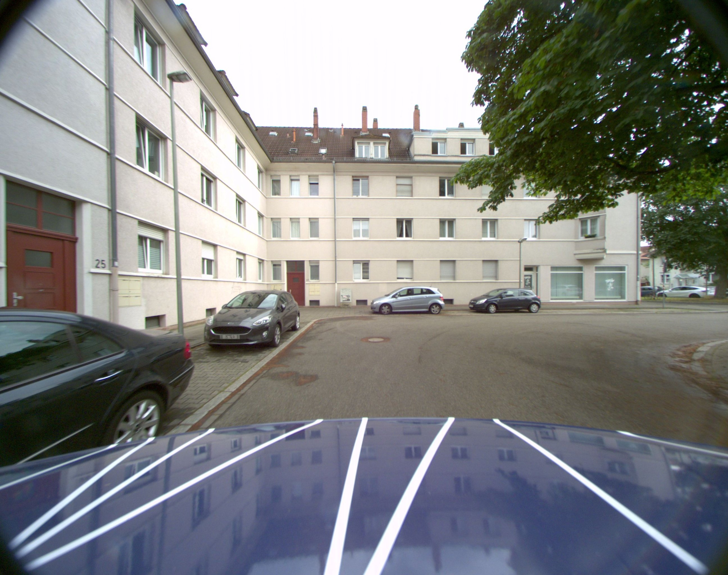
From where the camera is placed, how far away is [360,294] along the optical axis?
18.2 meters

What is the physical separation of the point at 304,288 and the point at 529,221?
56.0ft

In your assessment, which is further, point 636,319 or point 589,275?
point 589,275

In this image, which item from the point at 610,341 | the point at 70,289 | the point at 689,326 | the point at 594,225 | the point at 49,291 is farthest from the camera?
the point at 594,225

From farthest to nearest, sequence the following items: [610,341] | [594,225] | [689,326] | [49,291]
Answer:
1. [594,225]
2. [689,326]
3. [610,341]
4. [49,291]

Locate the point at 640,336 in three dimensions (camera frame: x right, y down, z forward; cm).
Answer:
(896, 151, 832)

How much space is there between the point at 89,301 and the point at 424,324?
33.7 feet

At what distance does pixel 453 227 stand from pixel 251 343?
1682cm

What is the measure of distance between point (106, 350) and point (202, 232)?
31.4 ft

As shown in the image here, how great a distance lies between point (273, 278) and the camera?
18.1 meters

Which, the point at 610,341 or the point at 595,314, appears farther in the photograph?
the point at 595,314

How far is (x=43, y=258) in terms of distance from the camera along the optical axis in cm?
515

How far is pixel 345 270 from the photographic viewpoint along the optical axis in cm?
1808

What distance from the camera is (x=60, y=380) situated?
1.96m

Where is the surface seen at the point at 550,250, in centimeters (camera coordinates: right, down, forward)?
(1347, -292, 1858)

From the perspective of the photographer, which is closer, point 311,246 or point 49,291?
point 49,291

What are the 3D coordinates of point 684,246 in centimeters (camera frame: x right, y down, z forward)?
(2751, -373, 2201)

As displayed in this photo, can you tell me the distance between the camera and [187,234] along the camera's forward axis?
938 centimetres

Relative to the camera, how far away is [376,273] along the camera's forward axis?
61.4ft

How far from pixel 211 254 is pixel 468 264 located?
52.1 ft

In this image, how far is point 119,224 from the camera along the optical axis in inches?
264

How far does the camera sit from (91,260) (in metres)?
5.91

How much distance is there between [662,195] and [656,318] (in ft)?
24.2
